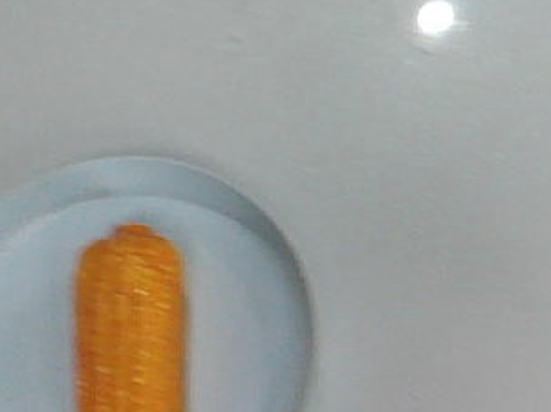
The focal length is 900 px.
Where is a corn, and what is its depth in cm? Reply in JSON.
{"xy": [130, 281], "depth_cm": 37.3}
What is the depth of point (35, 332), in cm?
41.4
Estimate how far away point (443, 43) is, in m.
0.431
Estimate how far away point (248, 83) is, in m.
0.433
